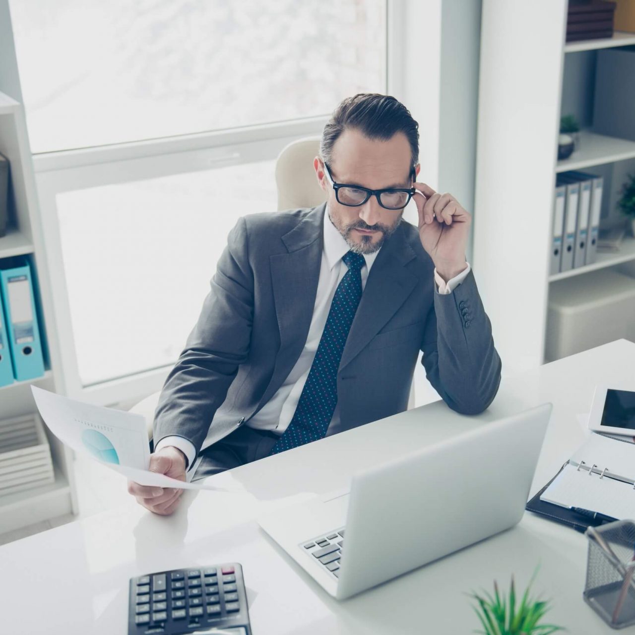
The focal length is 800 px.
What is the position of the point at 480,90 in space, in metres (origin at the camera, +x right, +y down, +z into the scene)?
(0.60, -0.84, 2.94)

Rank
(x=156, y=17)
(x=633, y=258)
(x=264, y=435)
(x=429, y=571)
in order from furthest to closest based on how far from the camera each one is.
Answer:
(x=633, y=258) > (x=156, y=17) > (x=264, y=435) > (x=429, y=571)

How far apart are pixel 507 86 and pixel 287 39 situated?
82cm

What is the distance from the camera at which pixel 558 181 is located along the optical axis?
2.95 meters

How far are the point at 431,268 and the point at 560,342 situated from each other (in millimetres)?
1454

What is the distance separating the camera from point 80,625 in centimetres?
103

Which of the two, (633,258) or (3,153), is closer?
(3,153)

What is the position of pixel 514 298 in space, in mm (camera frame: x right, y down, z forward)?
(744, -72, 3002)

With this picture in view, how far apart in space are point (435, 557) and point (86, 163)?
1985mm

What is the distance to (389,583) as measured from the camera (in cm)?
110

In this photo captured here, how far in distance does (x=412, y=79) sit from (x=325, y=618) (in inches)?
94.1

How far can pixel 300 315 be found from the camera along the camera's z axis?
1.68 meters

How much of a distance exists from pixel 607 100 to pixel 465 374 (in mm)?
2091

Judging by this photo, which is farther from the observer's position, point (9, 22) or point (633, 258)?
point (633, 258)

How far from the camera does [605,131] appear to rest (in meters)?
3.18

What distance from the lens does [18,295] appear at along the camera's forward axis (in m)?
2.20

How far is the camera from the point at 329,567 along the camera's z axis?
1113 mm

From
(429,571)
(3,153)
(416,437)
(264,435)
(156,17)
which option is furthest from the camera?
(156,17)

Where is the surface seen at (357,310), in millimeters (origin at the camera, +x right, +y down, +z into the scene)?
(84, -15, 1652)

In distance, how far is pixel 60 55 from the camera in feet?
8.38

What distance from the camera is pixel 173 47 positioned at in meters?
2.71

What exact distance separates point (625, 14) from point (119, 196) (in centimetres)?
194

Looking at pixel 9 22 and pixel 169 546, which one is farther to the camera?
pixel 9 22
